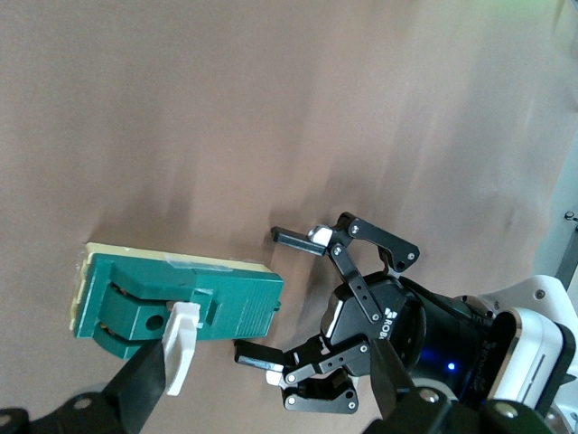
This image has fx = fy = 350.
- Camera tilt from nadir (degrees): 39
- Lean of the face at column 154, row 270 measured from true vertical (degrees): 4
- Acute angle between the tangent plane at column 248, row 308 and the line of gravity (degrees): 87
